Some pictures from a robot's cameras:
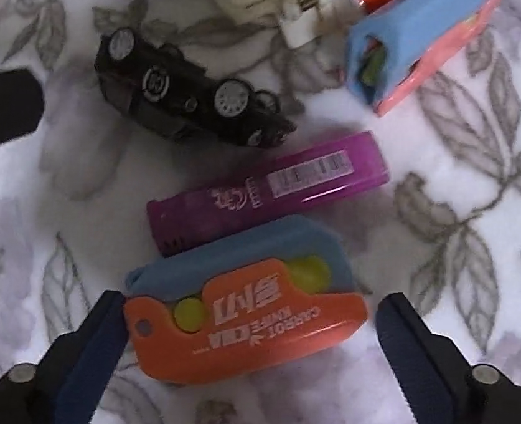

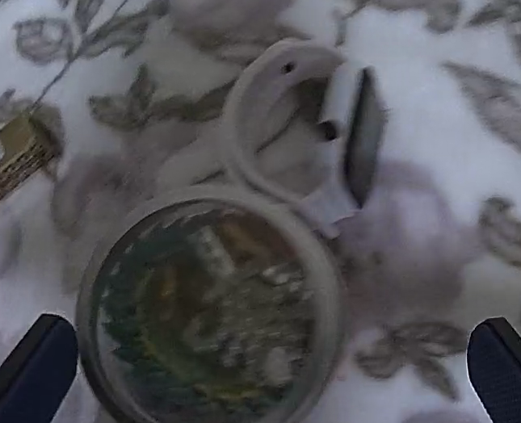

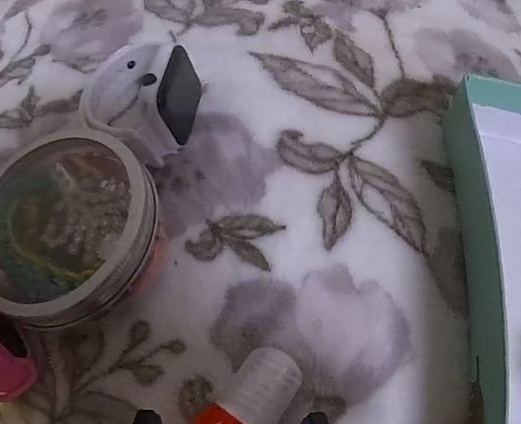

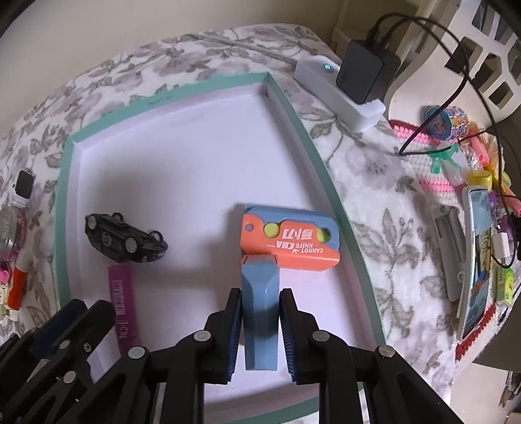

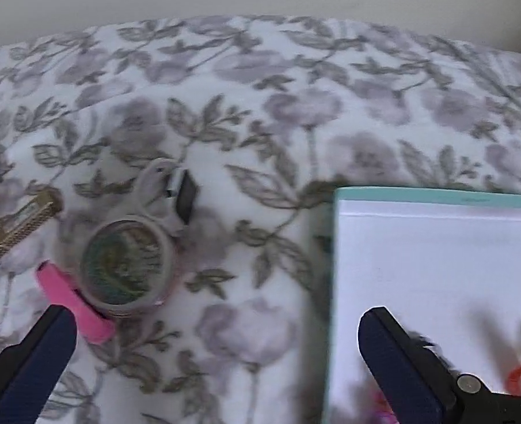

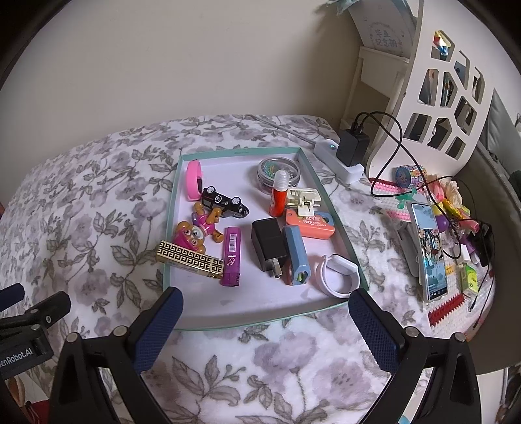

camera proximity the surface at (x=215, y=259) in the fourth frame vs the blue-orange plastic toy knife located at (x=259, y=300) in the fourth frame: The blue-orange plastic toy knife located at (x=259, y=300) in the fourth frame.
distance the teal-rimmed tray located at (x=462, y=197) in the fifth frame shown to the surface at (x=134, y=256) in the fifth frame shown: 24 cm.
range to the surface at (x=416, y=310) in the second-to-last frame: 22 cm.
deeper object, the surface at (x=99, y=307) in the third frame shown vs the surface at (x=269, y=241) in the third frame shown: The surface at (x=269, y=241) in the third frame shown.
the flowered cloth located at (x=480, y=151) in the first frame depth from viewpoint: 13 cm.
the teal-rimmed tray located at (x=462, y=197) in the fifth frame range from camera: 24 cm.
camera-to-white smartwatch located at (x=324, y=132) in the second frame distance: 13 cm.
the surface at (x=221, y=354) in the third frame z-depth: 13 cm.
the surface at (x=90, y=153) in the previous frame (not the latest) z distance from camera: 31 cm.
